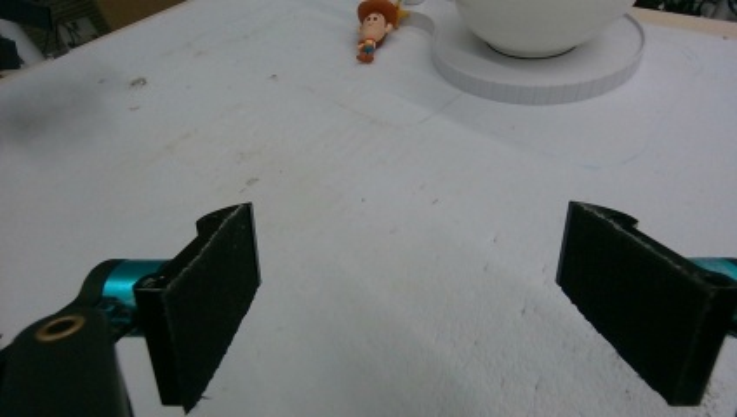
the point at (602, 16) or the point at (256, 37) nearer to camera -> The point at (602, 16).
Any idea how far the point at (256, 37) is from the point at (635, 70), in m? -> 0.369 m.
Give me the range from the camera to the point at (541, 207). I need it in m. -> 0.214 m.
